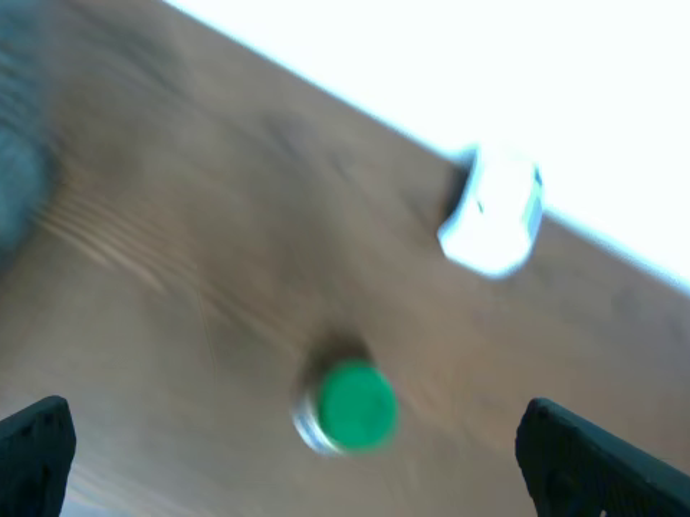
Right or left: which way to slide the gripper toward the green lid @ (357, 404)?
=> Right
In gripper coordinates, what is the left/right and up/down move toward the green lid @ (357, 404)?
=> Right 5.2 centimeters and down 19.9 centimeters
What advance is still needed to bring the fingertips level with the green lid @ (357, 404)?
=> 21.6 centimeters
